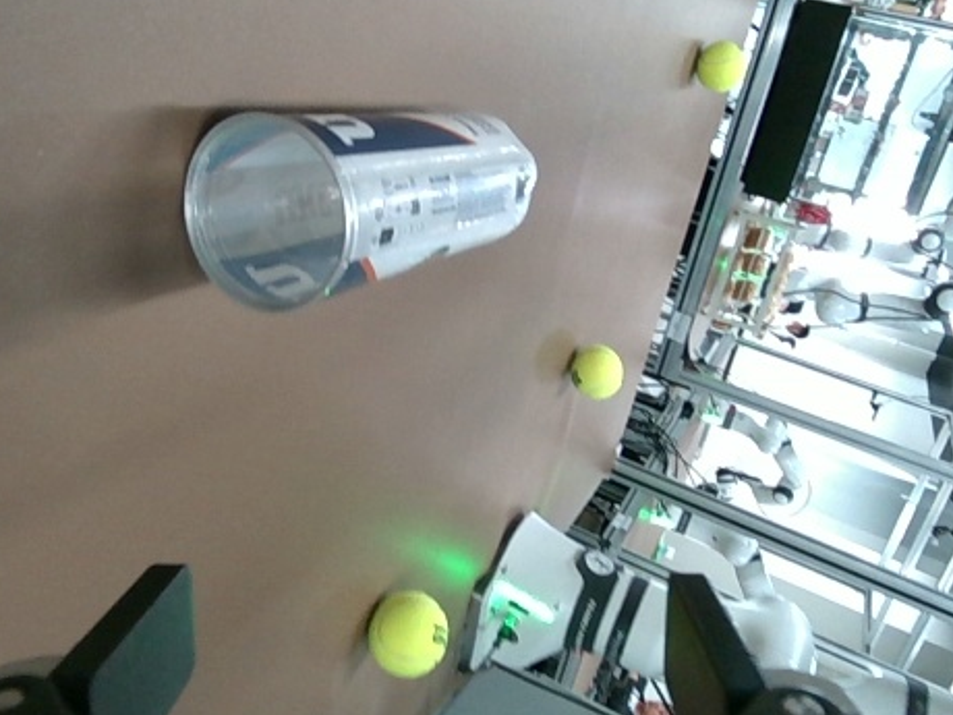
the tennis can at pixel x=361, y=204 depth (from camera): 30.9 centimetres
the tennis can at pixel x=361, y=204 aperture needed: 7.5 centimetres
